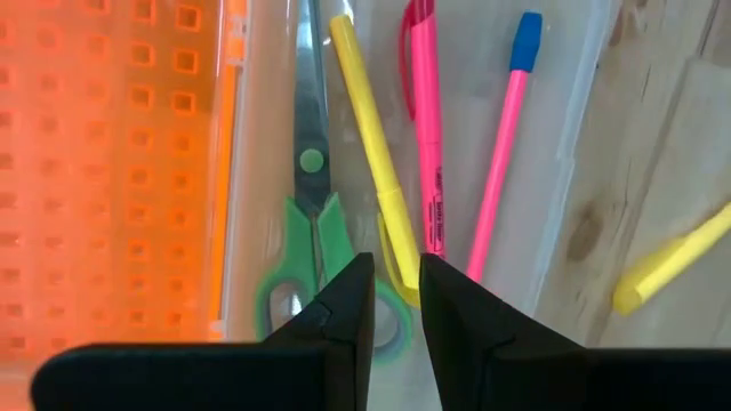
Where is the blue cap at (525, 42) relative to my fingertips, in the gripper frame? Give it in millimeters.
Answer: Move 59 mm right, 69 mm up and 81 mm forward.
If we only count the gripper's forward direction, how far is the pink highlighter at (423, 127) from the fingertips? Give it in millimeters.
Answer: Estimated 69 mm.
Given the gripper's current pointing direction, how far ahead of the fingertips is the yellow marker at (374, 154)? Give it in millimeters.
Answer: Around 64 mm forward.
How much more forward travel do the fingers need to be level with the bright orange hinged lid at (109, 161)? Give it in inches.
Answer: 2.3 in forward.
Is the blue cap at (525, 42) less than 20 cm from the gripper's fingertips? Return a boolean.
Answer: True
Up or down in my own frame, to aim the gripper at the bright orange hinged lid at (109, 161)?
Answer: Move the gripper up.
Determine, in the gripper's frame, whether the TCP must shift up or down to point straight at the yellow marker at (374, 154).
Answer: The gripper should go up.
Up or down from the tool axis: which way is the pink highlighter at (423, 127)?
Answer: The gripper should go up.
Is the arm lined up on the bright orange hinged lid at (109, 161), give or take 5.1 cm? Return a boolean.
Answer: False
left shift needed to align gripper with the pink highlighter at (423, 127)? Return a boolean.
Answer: False
